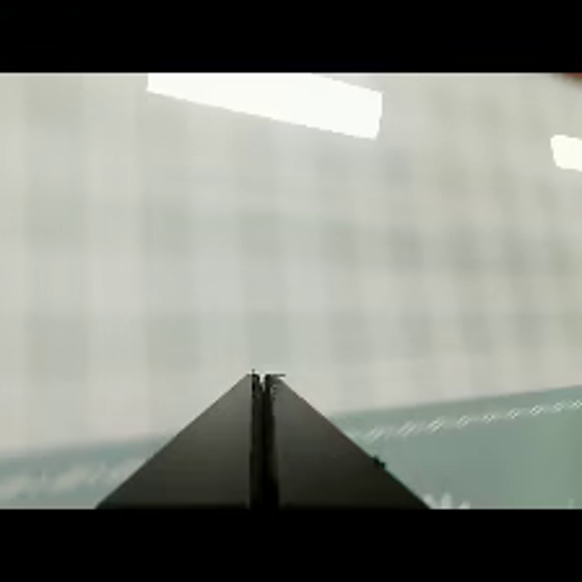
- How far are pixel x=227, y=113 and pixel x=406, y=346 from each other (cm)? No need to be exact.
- 25 centimeters
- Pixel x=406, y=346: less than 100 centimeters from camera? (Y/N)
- Y
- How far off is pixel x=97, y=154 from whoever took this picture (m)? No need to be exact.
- 0.43 meters
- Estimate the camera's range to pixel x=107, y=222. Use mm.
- 422 millimeters
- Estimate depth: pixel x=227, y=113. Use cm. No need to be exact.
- 49 centimeters
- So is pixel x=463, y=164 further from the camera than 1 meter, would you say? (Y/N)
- N
